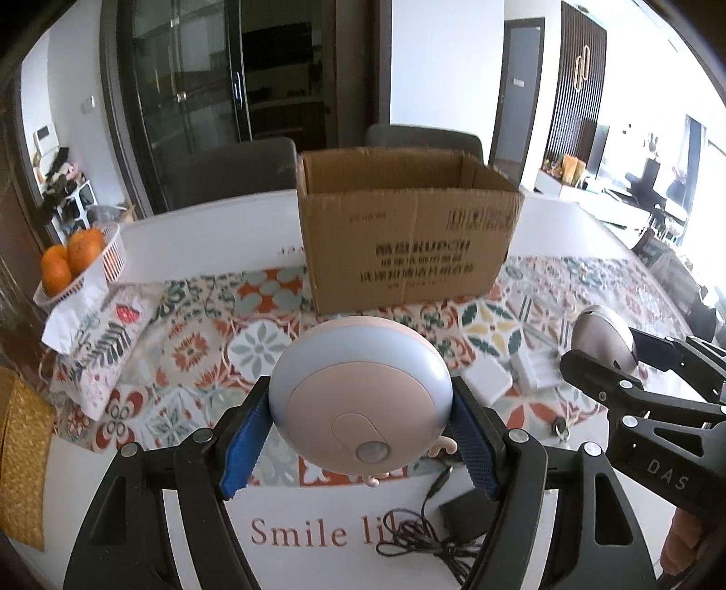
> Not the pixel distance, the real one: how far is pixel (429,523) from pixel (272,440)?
About 15.3 cm apart.
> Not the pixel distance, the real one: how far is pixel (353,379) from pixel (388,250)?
About 20.0 cm apart.
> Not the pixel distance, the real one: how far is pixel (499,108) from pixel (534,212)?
About 337.1 cm apart.
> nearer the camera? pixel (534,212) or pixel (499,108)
Going with pixel (534,212).
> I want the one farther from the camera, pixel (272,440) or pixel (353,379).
Pixel (272,440), it's more distant.
